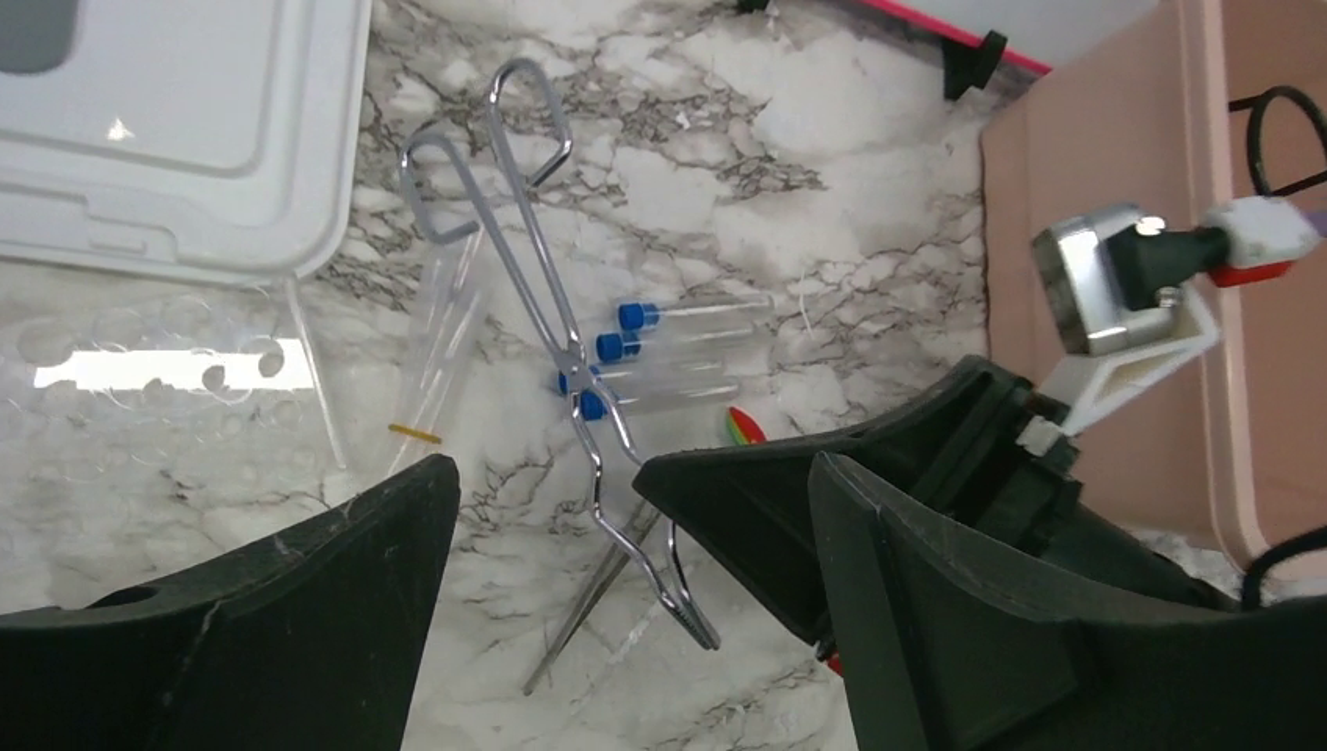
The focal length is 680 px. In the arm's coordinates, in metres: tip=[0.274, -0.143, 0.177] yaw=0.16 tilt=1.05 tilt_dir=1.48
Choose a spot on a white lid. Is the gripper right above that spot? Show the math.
White lid: at (177, 140)
Going straight down, the gripper lands at: (499, 470)
Gap right in the image ≈ -0.125 m
Gap up in the image ≈ 0.121 m
Image right, in the arm's axes = (cos(yaw), sin(yaw)) = (cos(0.16), sin(0.16)) = (0.987, 0.159)
Image up, in the arm's axes = (-sin(yaw), cos(yaw)) = (-0.159, 0.987)
Move = gap right × image right + gap up × image up = -0.125 × (0.987, 0.159) + 0.121 × (-0.159, 0.987) = (-0.143, 0.100) m
Target = tip + move = (0.274, -0.143) + (-0.143, 0.100) = (0.131, -0.043) m
Distance to move = √((-0.143)² + 0.100²) = 0.174 m
Lined up (within 0.02 m)? 0.174 ≥ 0.02, so no
